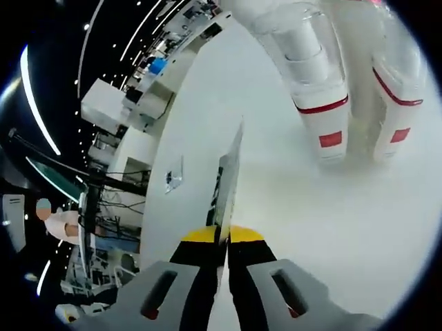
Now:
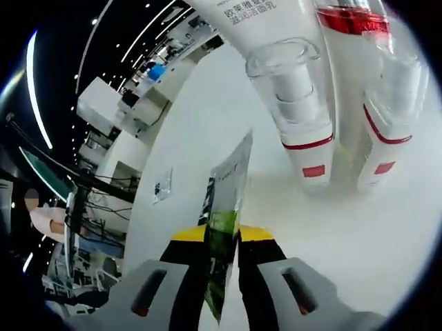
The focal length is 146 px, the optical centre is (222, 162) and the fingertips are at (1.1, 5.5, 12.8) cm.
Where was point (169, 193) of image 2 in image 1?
[181, 180]
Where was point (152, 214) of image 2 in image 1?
[165, 204]
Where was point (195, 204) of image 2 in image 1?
[204, 193]
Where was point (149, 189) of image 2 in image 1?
[160, 181]
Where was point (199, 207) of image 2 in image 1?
[209, 198]
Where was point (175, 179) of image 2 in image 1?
[186, 166]
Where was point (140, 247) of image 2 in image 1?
[155, 241]
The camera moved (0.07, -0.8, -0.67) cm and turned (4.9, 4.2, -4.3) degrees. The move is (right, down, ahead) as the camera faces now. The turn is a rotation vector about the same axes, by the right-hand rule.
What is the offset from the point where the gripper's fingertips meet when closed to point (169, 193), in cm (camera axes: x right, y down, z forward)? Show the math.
In image 1: (181, 180)
Lens distortion: small
Without the rotation = (181, 180) rotated by (-4.9, -4.2, 4.3) degrees = (167, 190)
Disparity in y = 190 − 193 = -3 px, too small to triangulate
Estimated depth ≈ 25.4 cm
Right of the camera ≈ -9.8 cm
Down from the camera ≈ 5.7 cm
Offset = (right, down, depth) − fingertips = (-9.8, 5.7, 25.4) − (1.1, 5.5, 12.8) = (-10.9, 0.2, 12.6) cm
Would the fingertips close on that exact spot? no
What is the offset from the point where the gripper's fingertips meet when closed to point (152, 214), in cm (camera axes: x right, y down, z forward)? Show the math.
In image 1: (165, 204)
Lens distortion: too large to triangulate
Estimated depth ≈ 25.9 cm
Right of the camera ≈ -14.2 cm
Down from the camera ≈ 10.6 cm
Offset = (right, down, depth) − fingertips = (-14.2, 10.6, 25.9) − (1.1, 5.5, 12.8) = (-15.3, 5.1, 13.1) cm
Would the fingertips close on that exact spot? no
